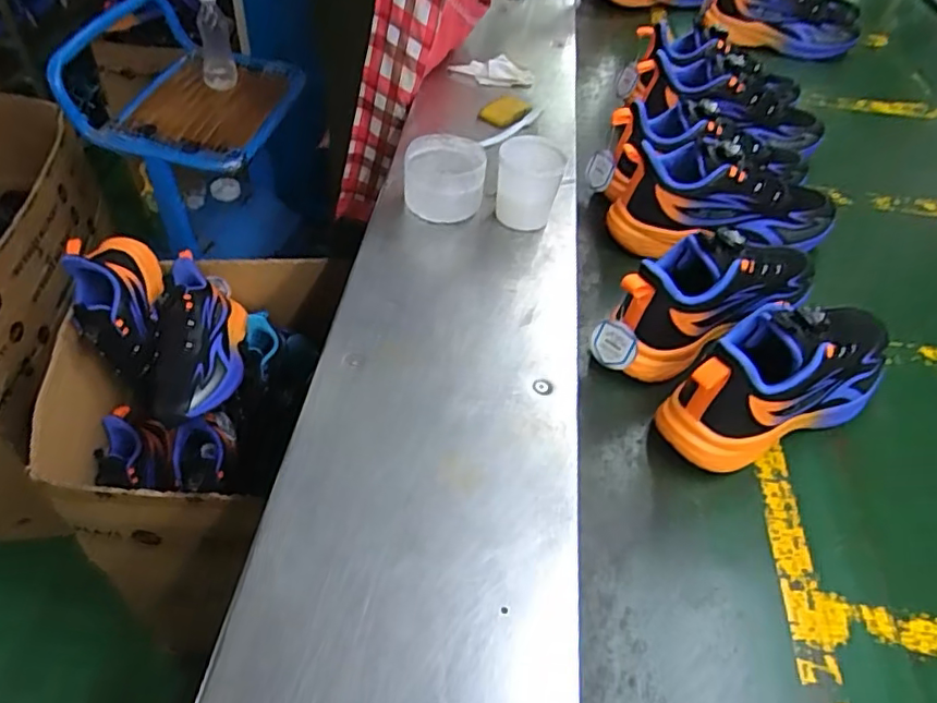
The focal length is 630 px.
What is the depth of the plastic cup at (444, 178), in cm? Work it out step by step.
Opposite edges: (444, 134), (444, 224)
Actual size ≈ 10.5 cm
Size in pixels = 224 − 134 = 90 px
Distance from the camera = focal length × actual size / size in pixels = 630 × 10.5 / 90 = 73.5 cm
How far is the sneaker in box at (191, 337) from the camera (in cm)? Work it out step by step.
Opposite edges: (191, 253), (164, 424)
Actual size ≈ 23.6 cm
Size in pixels = √((191 − 164)² + (424 − 253)²) = 173 px
Distance from the camera = focal length × actual size / size in pixels = 630 × 23.6 / 173 = 85.9 cm
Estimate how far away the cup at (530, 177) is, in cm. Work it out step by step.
Opposite edges: (529, 134), (529, 232)
Actual size ≈ 11.2 cm
Size in pixels = 232 − 134 = 98 px
Distance from the camera = focal length × actual size / size in pixels = 630 × 11.2 / 98 = 72.0 cm
